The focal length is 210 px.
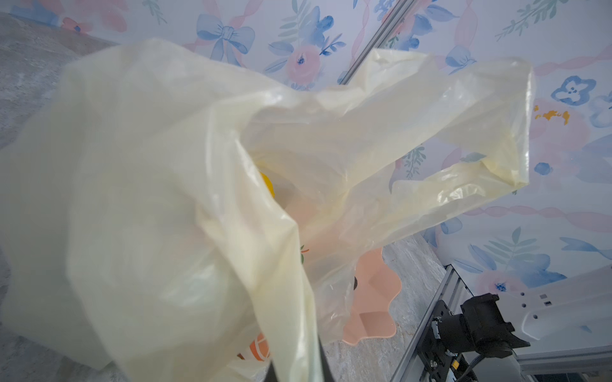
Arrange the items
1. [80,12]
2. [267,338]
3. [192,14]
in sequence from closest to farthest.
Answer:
[267,338] → [80,12] → [192,14]

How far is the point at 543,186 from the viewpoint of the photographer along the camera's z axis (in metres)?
0.550

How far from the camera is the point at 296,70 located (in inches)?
28.00

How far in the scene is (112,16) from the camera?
396 millimetres

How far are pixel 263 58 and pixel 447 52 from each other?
56.9 cm

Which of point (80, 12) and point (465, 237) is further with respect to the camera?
point (465, 237)

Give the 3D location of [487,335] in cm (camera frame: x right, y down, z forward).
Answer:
(33.0, 23.4, 37.9)

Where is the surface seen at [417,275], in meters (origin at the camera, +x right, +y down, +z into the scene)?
(0.304, 0.198, 0.560)

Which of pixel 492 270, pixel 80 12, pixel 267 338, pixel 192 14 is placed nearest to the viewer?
pixel 267 338

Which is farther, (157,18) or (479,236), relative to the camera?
(479,236)

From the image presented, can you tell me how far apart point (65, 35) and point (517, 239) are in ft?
3.528

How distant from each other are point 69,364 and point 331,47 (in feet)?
2.797

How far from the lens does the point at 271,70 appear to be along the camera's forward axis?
0.660 m

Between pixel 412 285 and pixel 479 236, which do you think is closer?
pixel 412 285

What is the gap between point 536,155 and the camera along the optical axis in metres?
0.553

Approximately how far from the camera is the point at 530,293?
0.354 m

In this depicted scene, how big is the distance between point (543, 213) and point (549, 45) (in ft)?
1.282

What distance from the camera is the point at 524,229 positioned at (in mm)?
582

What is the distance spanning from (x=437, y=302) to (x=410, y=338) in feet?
0.566

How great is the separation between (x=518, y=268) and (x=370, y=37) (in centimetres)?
82.5

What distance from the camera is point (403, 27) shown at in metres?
0.743

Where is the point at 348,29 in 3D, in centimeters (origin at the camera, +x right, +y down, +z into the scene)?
(15.2, -49.9, 69.0)

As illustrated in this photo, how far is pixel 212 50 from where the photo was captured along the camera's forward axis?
0.528 meters
